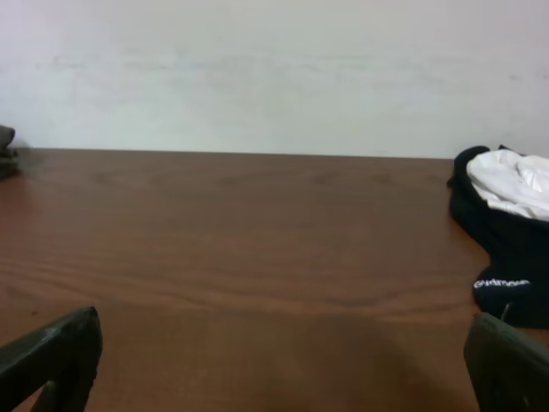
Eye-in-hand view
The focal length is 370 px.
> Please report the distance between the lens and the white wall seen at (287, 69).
around 55 cm
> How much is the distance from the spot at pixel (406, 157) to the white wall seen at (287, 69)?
around 24 cm
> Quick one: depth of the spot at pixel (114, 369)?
around 28 cm
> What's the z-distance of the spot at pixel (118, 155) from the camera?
around 63 cm
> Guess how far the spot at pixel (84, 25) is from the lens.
around 56 cm
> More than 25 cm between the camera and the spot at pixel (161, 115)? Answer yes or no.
yes
